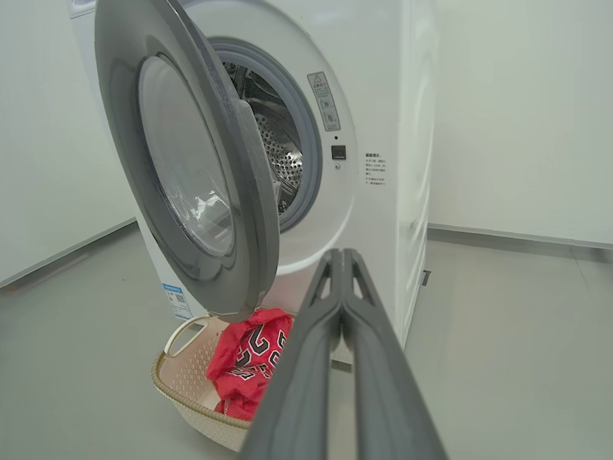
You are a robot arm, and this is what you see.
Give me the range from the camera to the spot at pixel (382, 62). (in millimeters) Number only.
386
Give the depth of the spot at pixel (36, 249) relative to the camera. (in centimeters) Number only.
103.7
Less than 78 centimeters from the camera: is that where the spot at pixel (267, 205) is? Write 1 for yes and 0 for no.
1
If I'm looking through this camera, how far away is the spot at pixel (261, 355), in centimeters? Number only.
57.0
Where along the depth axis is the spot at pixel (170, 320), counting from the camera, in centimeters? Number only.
90.8
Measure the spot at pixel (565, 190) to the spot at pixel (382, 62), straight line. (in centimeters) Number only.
75.5
